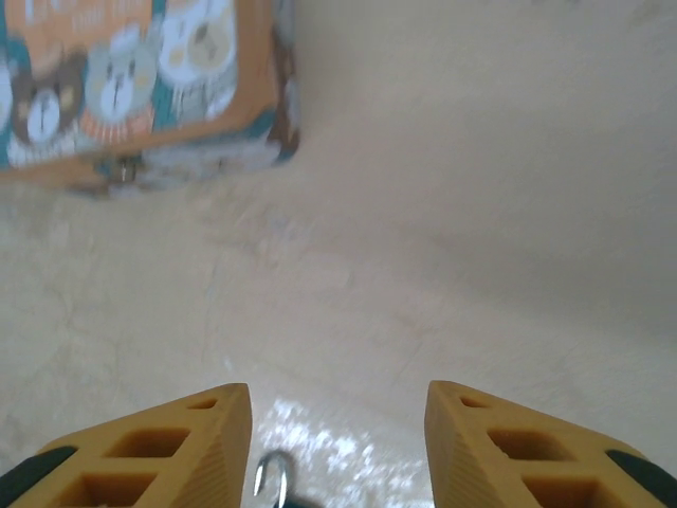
Can you estimate how far pixel (423, 123) is from pixel (598, 310)? [cm] Format: JSON
=> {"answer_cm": 12}
Is distance camera to pixel (598, 310) smaller than 8cm? Format: JSON
=> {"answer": false}
Say the depth of pixel (592, 69). [cm] Format: JSON
=> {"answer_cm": 19}
Would pixel (103, 272) be farther from the viewpoint than pixel (431, 87)? Format: JSON
=> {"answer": true}
Find the distance between pixel (437, 125) and the camera. [cm] Format: JSON
=> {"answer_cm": 22}
How far away does pixel (423, 123) sit from the point where this was shot? [cm] Format: JSON
=> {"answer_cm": 22}
Looking at this photo, what's the depth of pixel (569, 56)? [cm] Format: JSON
=> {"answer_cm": 20}
